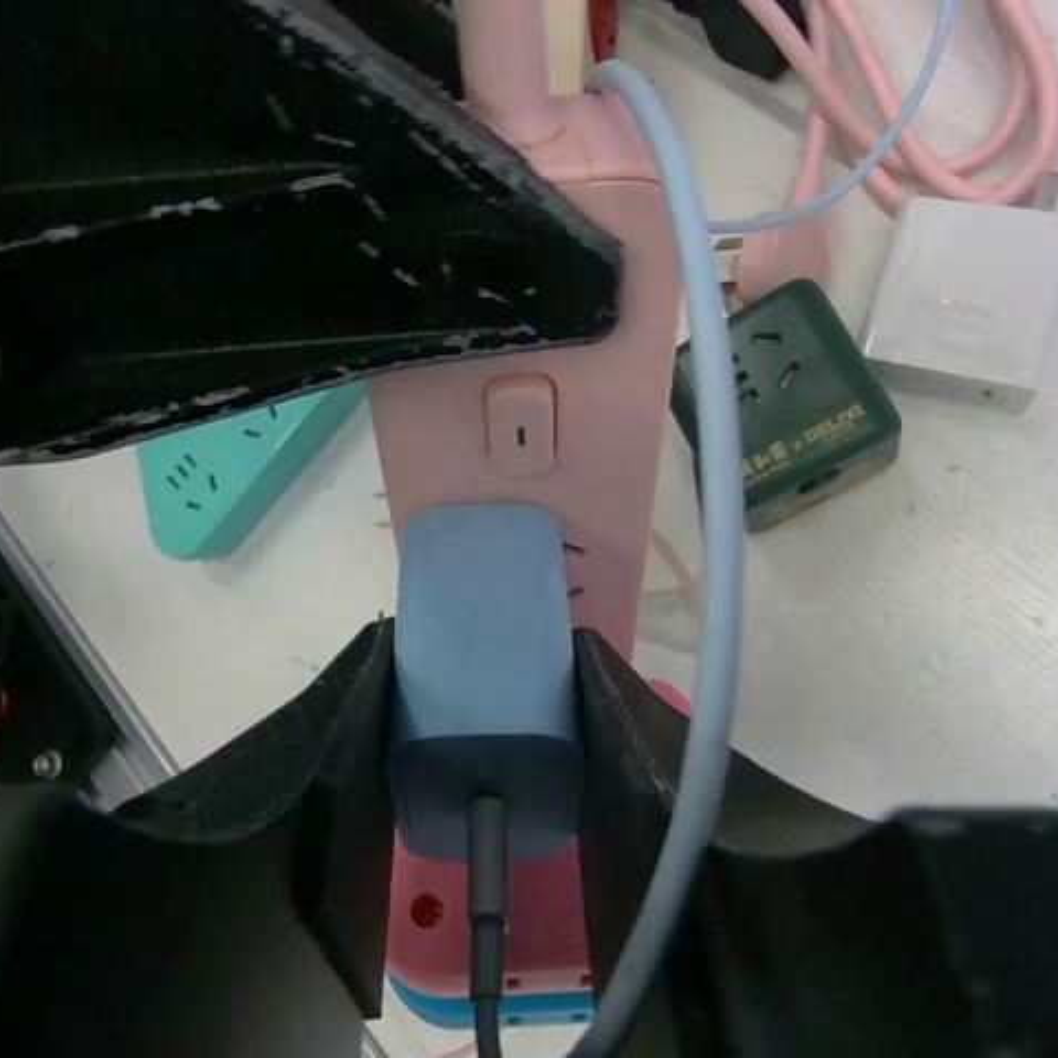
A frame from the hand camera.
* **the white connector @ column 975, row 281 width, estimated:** 5.1 centimeters
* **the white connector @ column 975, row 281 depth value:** 26.6 centimeters
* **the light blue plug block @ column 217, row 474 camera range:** 37.0 centimeters
